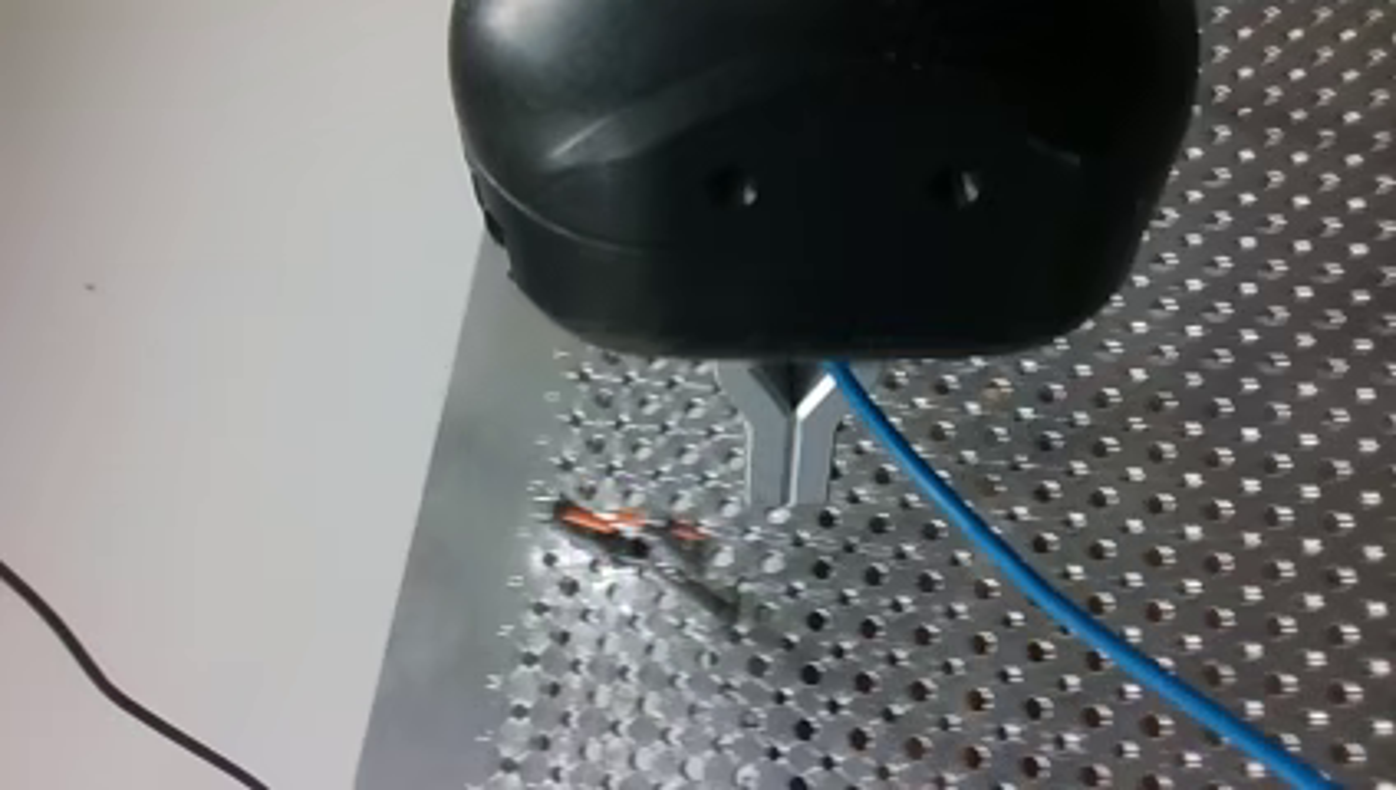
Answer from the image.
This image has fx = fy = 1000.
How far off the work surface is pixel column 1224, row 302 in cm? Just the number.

0.0

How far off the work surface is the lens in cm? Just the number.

38.3

